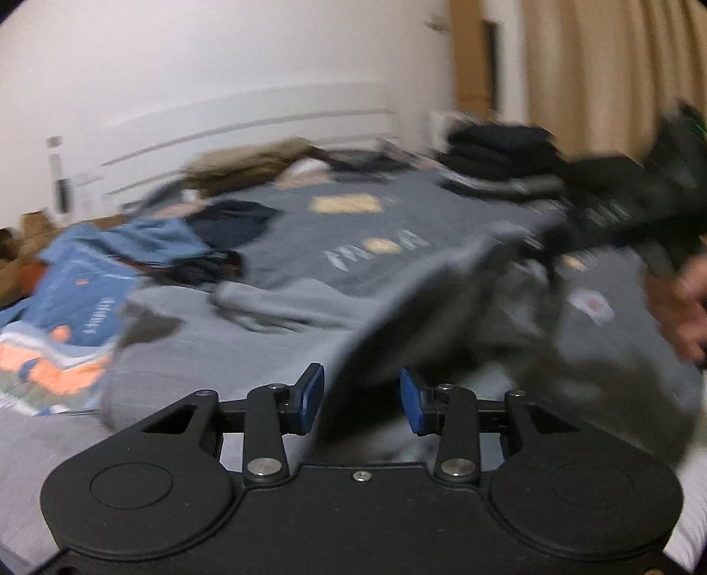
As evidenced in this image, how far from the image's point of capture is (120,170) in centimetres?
132.1

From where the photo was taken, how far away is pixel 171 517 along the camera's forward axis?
40mm

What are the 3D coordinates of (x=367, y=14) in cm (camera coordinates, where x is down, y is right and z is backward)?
(-176.9, 2.5, -156.1)

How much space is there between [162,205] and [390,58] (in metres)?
1.639

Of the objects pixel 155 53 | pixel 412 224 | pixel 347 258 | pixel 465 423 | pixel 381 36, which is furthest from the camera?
pixel 381 36

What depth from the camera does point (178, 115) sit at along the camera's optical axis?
53.48 inches

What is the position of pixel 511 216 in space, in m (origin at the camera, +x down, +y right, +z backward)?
(-0.188, 0.366, -0.747)

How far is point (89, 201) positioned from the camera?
1317mm

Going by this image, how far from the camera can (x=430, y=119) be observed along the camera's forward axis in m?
2.061

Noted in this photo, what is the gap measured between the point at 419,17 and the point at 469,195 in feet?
5.882

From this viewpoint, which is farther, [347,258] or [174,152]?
[174,152]

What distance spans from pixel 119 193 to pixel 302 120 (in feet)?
3.604

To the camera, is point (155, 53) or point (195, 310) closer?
point (195, 310)

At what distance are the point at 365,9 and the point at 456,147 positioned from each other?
58.86 inches

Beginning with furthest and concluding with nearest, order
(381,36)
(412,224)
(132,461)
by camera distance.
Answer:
1. (381,36)
2. (412,224)
3. (132,461)

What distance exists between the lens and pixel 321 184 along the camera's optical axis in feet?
4.233

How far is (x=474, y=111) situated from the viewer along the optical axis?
6.231 ft

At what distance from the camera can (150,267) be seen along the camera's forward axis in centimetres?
50.1

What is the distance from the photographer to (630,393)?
0.246 m

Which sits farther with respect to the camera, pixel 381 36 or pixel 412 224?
pixel 381 36

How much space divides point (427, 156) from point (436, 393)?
216.1cm

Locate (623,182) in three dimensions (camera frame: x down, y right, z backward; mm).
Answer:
(-231, 550, -512)

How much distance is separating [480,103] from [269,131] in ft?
4.442
